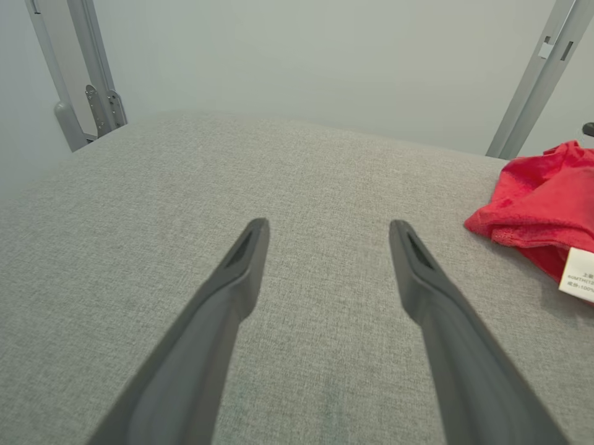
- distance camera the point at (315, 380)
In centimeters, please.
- 17cm
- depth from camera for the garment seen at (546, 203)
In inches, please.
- 9in
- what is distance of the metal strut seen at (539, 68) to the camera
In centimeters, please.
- 55cm
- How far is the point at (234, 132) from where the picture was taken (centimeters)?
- 39cm
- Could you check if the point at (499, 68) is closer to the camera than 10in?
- no
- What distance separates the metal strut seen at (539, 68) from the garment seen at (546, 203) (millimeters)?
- 527mm
